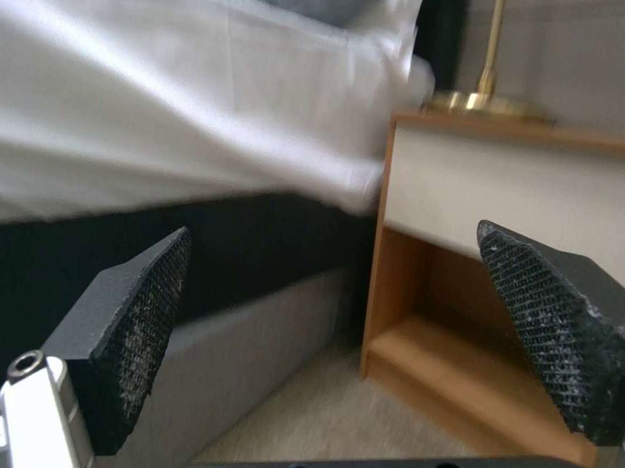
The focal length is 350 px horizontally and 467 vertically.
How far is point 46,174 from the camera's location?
0.741 feet

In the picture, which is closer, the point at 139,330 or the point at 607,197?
the point at 139,330

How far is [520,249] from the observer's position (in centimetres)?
10.2

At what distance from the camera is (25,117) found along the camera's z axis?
0.209m

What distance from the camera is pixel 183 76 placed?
0.285m

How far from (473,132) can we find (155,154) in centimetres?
38.3

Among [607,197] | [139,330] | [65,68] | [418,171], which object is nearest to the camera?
[139,330]

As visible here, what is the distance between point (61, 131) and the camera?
8.76 inches

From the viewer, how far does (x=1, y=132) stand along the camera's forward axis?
203mm

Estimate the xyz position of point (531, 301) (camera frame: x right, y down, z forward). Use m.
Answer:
(0.061, 0.014, 0.098)

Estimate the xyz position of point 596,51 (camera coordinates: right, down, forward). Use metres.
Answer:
(0.500, -0.241, 0.608)

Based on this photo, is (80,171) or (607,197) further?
(607,197)

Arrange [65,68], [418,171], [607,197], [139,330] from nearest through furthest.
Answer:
1. [139,330]
2. [65,68]
3. [607,197]
4. [418,171]

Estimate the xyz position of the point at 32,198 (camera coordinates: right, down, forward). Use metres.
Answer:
(-0.190, -0.018, 0.228)

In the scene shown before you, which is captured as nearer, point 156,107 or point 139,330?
point 139,330

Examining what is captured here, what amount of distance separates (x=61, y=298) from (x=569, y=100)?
0.815 metres

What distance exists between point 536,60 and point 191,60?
0.674 m

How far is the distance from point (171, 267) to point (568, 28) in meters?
0.786

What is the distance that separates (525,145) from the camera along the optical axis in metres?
0.411

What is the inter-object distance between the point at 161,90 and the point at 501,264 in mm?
252

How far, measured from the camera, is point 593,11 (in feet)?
1.972

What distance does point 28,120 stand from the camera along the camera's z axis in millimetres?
210

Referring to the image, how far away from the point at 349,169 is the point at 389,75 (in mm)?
127
